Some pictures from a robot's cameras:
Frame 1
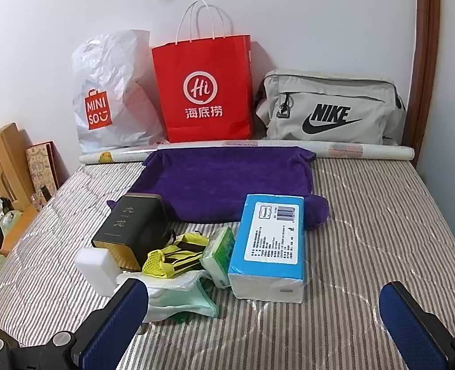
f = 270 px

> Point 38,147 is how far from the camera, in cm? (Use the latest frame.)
89.4 cm or so.
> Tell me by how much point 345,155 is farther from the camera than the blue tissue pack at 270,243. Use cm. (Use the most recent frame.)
26.0 cm.
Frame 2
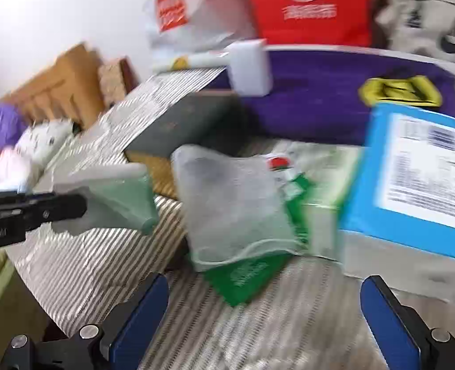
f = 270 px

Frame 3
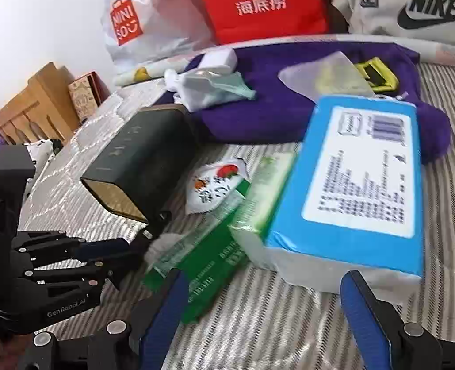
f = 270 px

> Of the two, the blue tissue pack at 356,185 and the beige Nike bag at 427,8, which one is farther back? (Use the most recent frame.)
The beige Nike bag is further.
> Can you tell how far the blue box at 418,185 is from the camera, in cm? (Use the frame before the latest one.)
14.0 cm, roughly.
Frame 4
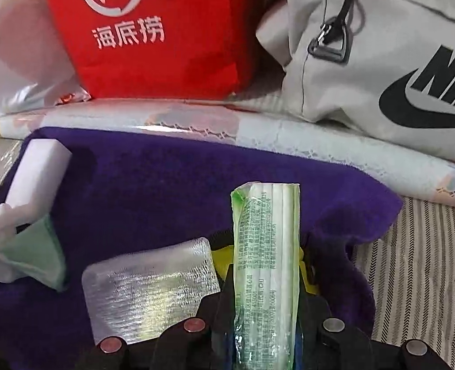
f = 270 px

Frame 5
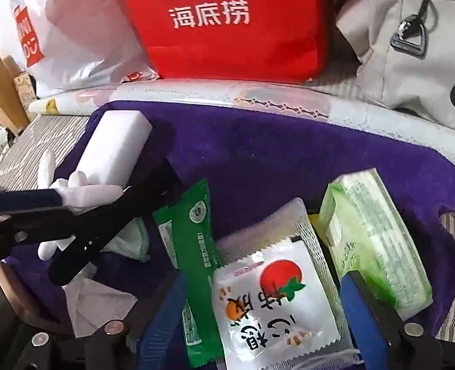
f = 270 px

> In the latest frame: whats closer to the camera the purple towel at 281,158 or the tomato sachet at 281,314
The tomato sachet is closer to the camera.
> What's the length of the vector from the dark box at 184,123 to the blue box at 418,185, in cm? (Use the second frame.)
~21.1 cm
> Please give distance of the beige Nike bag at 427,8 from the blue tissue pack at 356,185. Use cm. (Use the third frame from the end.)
Around 39.1 cm.
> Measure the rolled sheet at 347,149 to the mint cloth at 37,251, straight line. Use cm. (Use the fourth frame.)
roughly 25.4 cm
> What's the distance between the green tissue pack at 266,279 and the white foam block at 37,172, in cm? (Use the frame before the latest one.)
22.6 cm
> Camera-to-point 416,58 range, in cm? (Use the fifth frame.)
That's 16.9 cm.
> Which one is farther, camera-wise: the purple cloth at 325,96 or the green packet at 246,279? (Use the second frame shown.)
The purple cloth, it's more distant.
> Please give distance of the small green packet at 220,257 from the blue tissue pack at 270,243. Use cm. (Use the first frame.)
6.5 cm
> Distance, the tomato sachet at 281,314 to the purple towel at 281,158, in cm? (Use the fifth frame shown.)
Roughly 12.8 cm in a straight line.
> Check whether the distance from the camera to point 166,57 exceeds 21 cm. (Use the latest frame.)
yes
